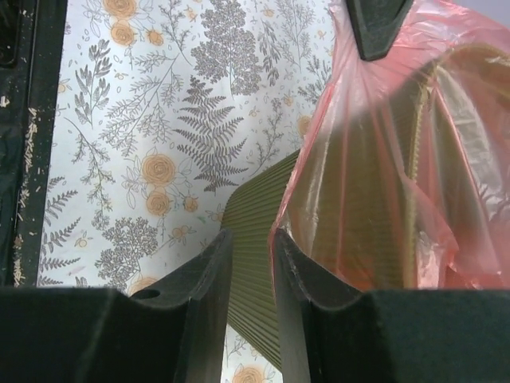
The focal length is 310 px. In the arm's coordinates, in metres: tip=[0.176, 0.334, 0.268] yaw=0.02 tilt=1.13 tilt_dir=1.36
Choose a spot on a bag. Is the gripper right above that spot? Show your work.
Bag: at (395, 201)
Going straight down, the gripper lands at: (161, 249)
Offset right in the picture ~ 0.056 m
Offset up in the picture ~ 0.015 m
Picture right, in the arm's axes = (cos(yaw), sin(yaw)) = (cos(0.02), sin(0.02)) = (1.000, 0.020)
Picture up, in the arm's axes = (-sin(yaw), cos(yaw)) = (-0.020, 1.000)
Move = offset right * picture right + offset up * picture up = 0.056 * (1.000, 0.020) + 0.015 * (-0.020, 1.000) = (0.056, 0.016) m
New position = tip + move = (0.176, 0.334) + (0.056, 0.016) = (0.232, 0.350) m
Length of the move = sqrt(0.056**2 + 0.016**2) = 0.058 m
Lined up (within 0.02 m)? 0.058 >= 0.02, so no
